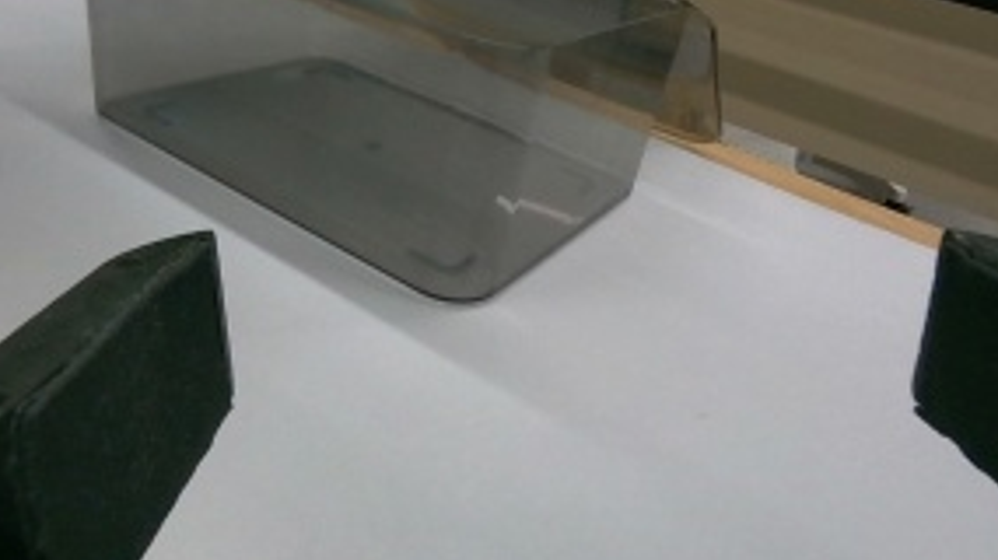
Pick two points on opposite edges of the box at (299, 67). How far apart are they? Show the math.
True size ~ 25.5 cm
Edge pixels: (90, 7), (638, 166)
Size in pixels = sqrt((638 - 90)**2 + (166 - 7)**2) = 571 px
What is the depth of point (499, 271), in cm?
27.9
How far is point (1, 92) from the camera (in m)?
0.358
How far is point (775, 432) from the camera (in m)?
0.250
